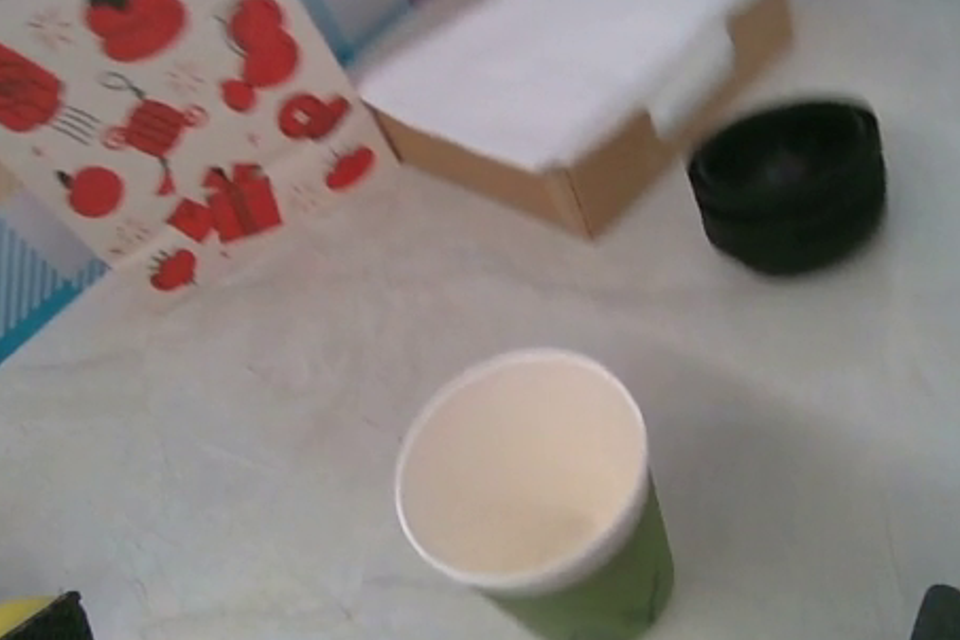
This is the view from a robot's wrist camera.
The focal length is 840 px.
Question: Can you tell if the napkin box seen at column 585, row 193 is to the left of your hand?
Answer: no

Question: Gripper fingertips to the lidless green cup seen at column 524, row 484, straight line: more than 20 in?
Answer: no

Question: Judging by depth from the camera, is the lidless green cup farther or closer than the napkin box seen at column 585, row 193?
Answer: closer

